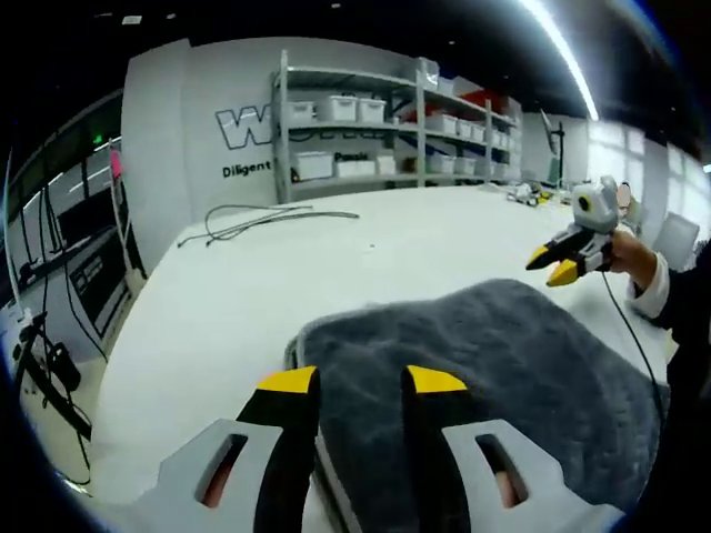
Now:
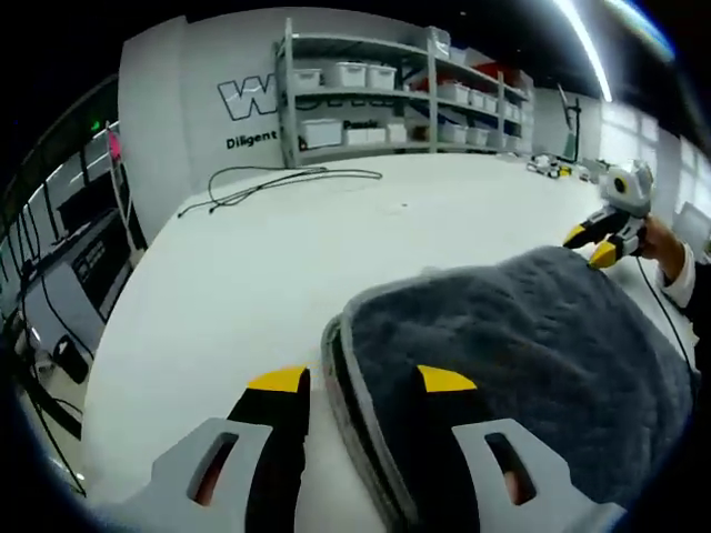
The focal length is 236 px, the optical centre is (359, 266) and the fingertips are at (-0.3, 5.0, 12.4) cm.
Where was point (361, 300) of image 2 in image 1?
[313, 326]
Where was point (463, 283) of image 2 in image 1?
[396, 315]
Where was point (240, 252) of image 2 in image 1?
[234, 285]
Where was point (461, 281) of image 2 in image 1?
[394, 313]
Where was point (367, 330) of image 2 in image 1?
[316, 348]
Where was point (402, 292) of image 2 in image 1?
[344, 321]
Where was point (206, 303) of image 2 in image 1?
[206, 324]
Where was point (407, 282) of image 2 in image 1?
[350, 313]
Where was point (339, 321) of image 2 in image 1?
[295, 341]
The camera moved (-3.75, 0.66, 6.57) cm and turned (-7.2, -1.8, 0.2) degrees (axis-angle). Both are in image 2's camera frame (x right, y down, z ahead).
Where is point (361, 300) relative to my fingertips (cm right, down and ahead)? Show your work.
Same point in image 1: (313, 326)
Lens distortion: too large to triangulate
Depth by eye ≈ 15.3 cm
Right of the camera = (x − centre x) × depth ÷ focal length = (361 − 359) × 15.3 ÷ 236 = 0.1 cm
Down from the camera = (y − centre y) × depth ÷ focal length = (300 − 266) × 15.3 ÷ 236 = 2.2 cm
From the fingertips = (right, down, depth) − fingertips = (0.1, 2.2, 15.3) − (-0.3, 5.0, 12.4) = (0.4, -2.8, 2.9) cm
Between the fingers? no
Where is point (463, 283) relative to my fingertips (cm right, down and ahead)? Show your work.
Same point in image 1: (396, 315)
Lens distortion: too large to triangulate
Depth by eye ≈ 18.0 cm
Right of the camera ≈ 8.5 cm
Down from the camera ≈ 1.4 cm
From the fingertips = (right, down, depth) − fingertips = (8.5, 1.4, 18.0) − (-0.3, 5.0, 12.4) = (8.8, -3.6, 5.6) cm
Between the fingers? no
